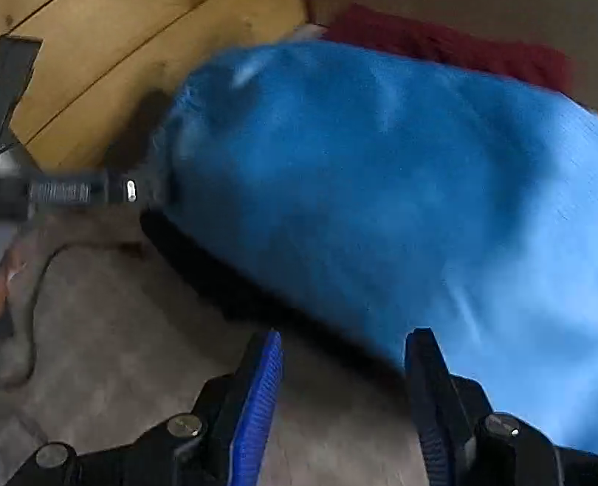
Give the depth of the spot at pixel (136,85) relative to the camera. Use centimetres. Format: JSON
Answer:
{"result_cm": 42.5}
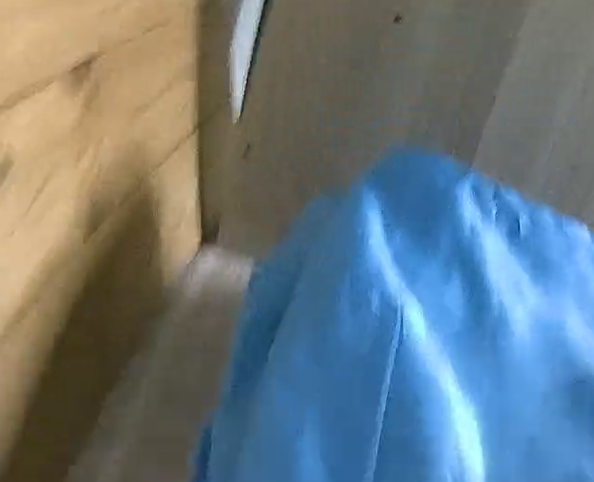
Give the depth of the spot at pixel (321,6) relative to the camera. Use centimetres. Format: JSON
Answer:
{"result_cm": 41.1}
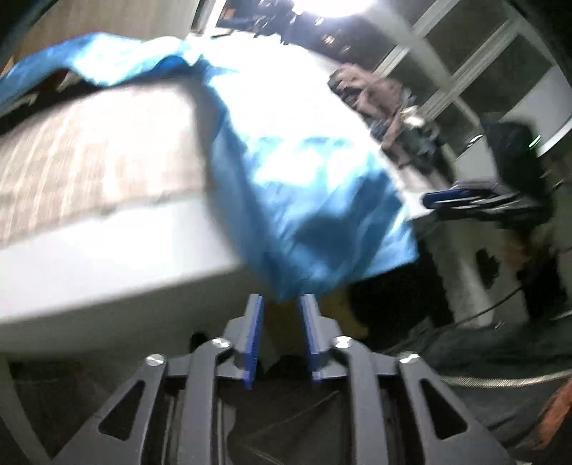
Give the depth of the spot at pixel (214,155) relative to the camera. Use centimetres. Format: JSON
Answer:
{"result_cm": 24.1}
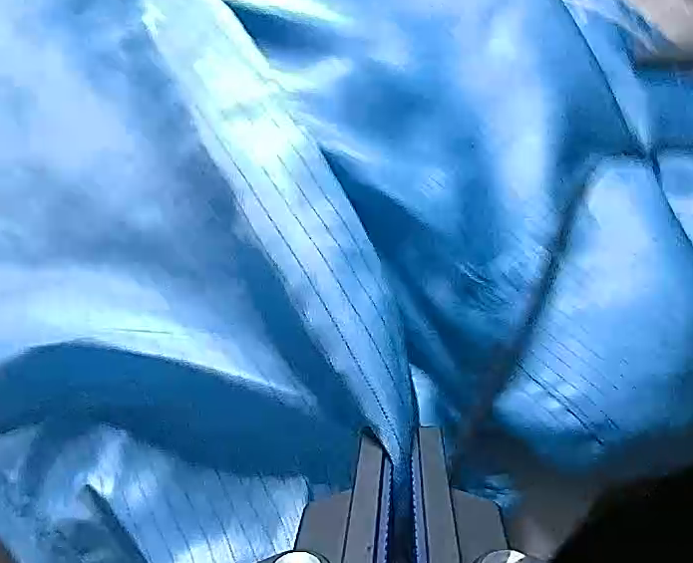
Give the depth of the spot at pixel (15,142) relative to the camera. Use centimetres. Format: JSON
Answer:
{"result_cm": 21.3}
